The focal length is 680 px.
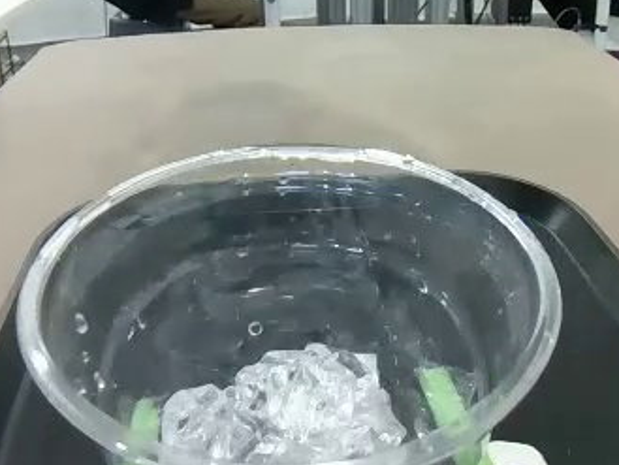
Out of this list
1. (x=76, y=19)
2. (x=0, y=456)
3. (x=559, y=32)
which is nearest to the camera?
(x=0, y=456)

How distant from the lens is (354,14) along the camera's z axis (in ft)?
7.349

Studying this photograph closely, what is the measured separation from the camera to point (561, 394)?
0.231m

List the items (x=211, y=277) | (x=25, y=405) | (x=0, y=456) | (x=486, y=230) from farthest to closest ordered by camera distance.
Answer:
(x=25, y=405), (x=0, y=456), (x=211, y=277), (x=486, y=230)

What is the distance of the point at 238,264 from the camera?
0.154 meters

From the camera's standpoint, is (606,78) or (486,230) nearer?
(486,230)

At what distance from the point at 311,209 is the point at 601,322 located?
0.562 ft

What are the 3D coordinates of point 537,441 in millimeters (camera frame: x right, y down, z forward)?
(77, 70, 212)

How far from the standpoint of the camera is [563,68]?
0.580 metres

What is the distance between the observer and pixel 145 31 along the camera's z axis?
7.085ft

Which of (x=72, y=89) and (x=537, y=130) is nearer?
(x=537, y=130)

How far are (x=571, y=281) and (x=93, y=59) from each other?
50.0 cm

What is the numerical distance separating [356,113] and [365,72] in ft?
0.347

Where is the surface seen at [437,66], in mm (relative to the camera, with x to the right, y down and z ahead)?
(111, -143, 569)

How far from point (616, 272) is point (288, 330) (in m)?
0.187

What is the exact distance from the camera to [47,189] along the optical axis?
1.241 feet

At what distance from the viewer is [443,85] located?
1.719ft

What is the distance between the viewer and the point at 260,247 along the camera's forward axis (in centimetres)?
15.4

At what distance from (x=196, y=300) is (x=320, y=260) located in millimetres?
30

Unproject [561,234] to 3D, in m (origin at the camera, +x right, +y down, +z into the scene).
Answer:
(0.125, 0.001, 0.320)

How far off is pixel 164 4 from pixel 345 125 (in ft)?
6.069

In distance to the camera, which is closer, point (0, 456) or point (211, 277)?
point (211, 277)

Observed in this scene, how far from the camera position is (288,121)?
46.0 cm
